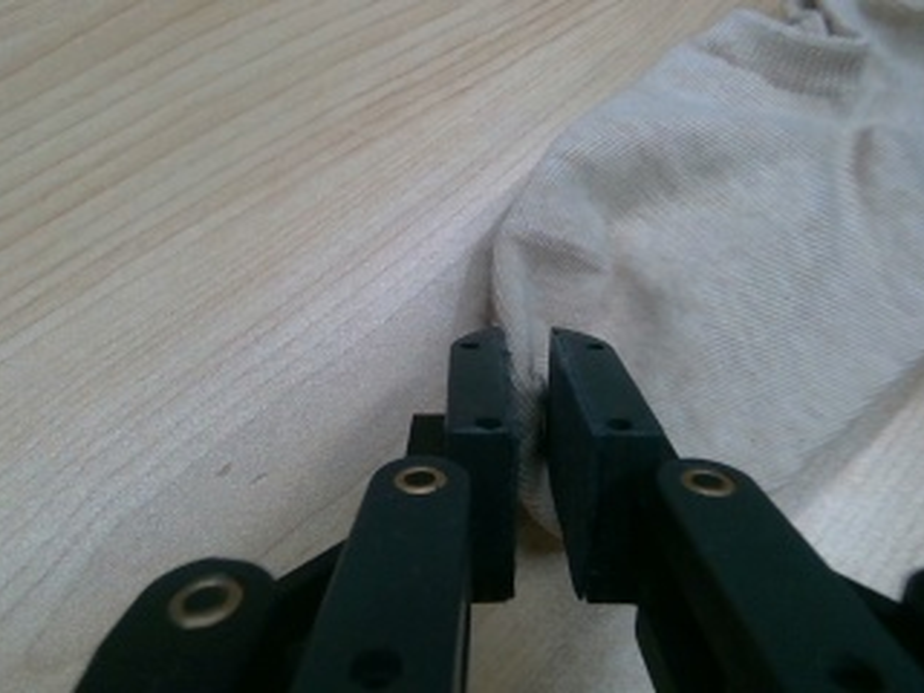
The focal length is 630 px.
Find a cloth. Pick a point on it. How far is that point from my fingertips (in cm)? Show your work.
Where the fingertips would meet: pixel (518, 388), depth ≈ 11.4 cm
Cloth: pixel (763, 223), depth ≈ 12.5 cm
Ahead = object depth - fingertip depth = 12.5 - 11.4 = 1.1 cm
Right of the fingertips ≈ 5.0 cm
Down from the fingertips ≈ -3.2 cm
Straight-line distance = √(ahead² + right² + down²) = √(1.1² + 5.0² + (-3.2)²) = 6.0 cm
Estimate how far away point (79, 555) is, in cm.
10.6
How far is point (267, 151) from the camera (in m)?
0.14
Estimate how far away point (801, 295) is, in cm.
11.5
